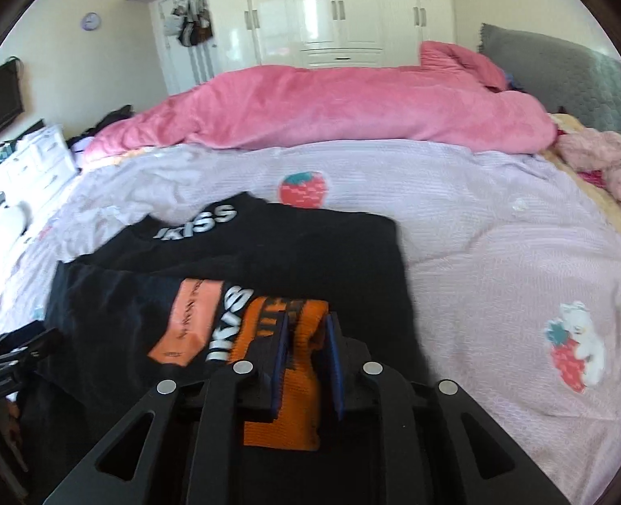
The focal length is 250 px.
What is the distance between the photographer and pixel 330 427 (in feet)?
0.34

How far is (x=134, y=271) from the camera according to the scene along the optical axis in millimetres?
202

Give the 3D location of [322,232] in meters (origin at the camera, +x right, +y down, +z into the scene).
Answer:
(0.010, -0.016, 0.206)

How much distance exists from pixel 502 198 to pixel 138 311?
416mm

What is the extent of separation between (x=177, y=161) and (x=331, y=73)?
12.32 inches

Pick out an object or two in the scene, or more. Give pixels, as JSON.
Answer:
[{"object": "grey headboard cushion", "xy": [562, 83]}]

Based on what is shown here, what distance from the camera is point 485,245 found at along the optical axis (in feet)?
0.64

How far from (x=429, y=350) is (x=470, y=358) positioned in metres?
0.03

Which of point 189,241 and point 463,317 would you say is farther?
point 189,241

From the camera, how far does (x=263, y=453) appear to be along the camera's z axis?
9.8 centimetres

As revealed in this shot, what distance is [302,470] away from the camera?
0.296 feet

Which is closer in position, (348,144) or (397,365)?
(397,365)

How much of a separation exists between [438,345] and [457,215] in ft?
0.47

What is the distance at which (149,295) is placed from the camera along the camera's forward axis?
7.02 inches

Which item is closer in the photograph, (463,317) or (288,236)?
(463,317)

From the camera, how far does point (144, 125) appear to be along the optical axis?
538 mm

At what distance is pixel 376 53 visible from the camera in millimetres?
1784

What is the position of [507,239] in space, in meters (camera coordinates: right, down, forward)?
(0.200, -0.014, 0.197)
